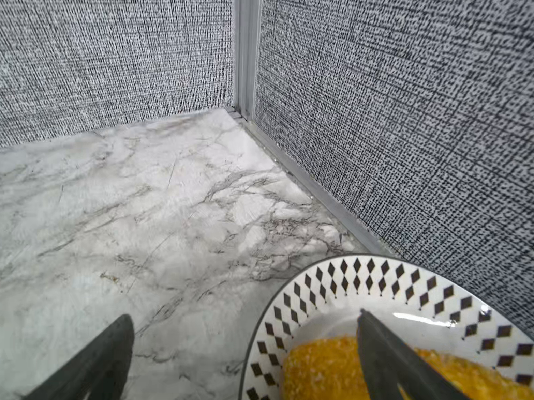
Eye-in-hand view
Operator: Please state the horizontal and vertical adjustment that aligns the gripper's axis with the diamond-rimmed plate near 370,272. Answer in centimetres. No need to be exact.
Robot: Right: 10 centimetres, then down: 5 centimetres.
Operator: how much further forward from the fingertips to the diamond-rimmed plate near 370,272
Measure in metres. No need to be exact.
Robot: 0.09 metres.
